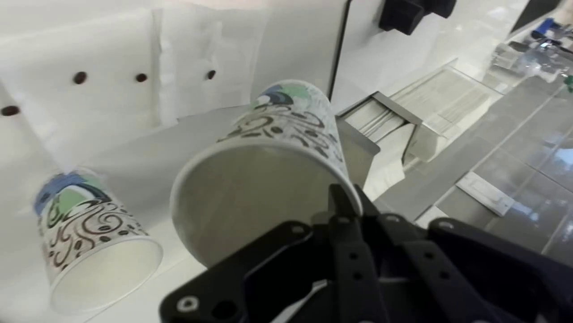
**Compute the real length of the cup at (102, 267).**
Approximately 126 millimetres.

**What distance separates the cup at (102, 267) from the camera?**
Looks like 291 millimetres.

